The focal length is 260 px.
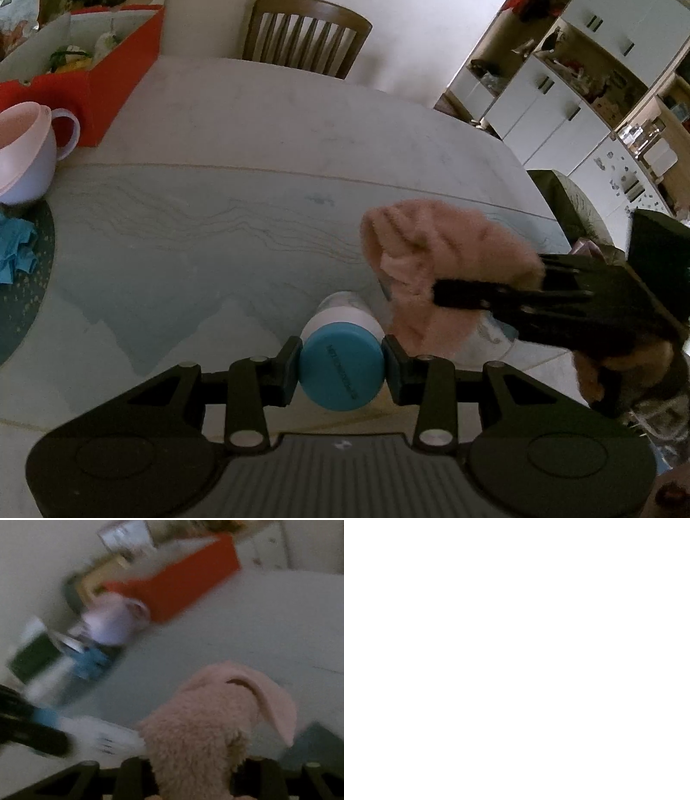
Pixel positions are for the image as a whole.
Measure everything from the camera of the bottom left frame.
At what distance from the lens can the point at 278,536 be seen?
3.385ft

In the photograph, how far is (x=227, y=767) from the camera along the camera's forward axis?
0.089m

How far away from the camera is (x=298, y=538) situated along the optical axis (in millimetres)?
1041

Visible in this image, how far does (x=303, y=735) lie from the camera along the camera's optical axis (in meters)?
0.241

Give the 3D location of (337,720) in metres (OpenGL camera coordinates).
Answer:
(0.179, -0.063, -0.234)

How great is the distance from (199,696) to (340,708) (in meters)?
0.223

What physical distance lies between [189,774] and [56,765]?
1.148 feet

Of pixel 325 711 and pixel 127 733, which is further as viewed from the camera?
pixel 325 711

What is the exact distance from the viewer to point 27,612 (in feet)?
2.392

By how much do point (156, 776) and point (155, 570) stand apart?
712mm

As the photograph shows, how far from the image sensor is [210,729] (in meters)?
0.090

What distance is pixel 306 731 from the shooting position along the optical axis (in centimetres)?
24.2

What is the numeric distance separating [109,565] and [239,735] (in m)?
0.723

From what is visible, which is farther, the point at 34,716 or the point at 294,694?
the point at 294,694

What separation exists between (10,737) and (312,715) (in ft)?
0.952

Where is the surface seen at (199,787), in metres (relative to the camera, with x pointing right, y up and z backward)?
(0.009, -0.046, -0.087)

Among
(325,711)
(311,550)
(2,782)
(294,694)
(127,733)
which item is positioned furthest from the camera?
(311,550)

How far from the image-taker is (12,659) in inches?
24.53

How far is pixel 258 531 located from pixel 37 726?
105.2 centimetres

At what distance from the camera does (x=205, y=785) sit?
0.285 ft

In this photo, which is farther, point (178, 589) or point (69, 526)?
point (69, 526)

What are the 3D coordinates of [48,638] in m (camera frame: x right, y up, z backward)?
(-0.336, 0.064, -0.647)

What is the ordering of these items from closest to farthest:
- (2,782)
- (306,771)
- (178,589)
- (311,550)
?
(306,771) → (2,782) → (178,589) → (311,550)
